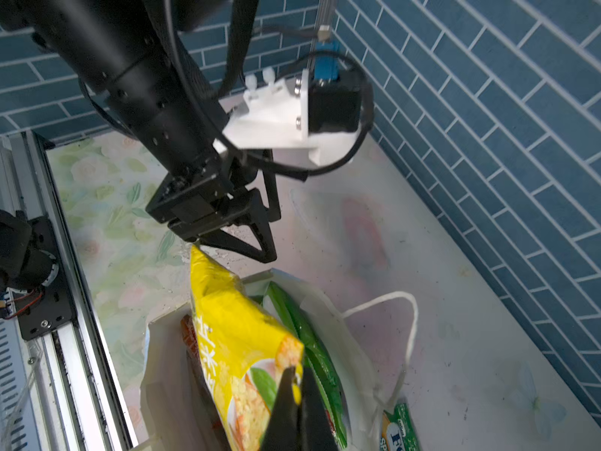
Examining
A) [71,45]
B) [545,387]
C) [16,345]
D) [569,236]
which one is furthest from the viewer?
[545,387]

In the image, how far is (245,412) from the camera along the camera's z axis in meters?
0.101

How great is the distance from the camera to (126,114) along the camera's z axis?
147mm

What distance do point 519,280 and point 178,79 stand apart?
0.677 m

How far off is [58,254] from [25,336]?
4.88 inches

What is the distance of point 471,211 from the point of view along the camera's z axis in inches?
22.66

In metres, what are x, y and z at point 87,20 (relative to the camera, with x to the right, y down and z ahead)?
(-0.103, -0.092, 0.121)

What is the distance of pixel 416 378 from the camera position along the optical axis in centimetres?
46.9

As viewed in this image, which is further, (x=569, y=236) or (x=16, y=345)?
(x=569, y=236)

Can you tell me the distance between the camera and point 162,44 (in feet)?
0.444

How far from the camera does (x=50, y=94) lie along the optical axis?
0.486 m

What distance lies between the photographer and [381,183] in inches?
25.70

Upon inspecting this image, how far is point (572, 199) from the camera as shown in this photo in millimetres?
422

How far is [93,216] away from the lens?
0.470 meters

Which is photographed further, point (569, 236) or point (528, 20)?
point (569, 236)

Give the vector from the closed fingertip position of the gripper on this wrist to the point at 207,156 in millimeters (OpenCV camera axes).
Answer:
(-58, -95, 72)

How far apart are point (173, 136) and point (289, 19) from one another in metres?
0.658

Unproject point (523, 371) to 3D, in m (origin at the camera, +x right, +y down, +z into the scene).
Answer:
(0.448, 0.275, 0.519)

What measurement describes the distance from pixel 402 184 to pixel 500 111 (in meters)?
0.239

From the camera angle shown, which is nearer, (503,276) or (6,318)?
(6,318)

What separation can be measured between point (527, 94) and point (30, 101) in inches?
34.72

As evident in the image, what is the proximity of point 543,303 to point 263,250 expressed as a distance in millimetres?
600

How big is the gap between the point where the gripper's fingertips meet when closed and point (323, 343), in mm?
208

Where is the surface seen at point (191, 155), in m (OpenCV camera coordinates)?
(-0.070, -0.042, 0.162)

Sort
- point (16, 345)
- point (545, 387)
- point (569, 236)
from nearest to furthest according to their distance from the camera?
point (16, 345) < point (569, 236) < point (545, 387)

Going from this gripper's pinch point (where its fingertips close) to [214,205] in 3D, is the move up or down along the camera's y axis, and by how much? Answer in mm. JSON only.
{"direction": "up", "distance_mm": 66}

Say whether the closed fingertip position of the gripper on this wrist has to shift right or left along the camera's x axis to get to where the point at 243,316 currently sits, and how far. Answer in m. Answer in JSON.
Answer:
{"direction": "left", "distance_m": 0.023}
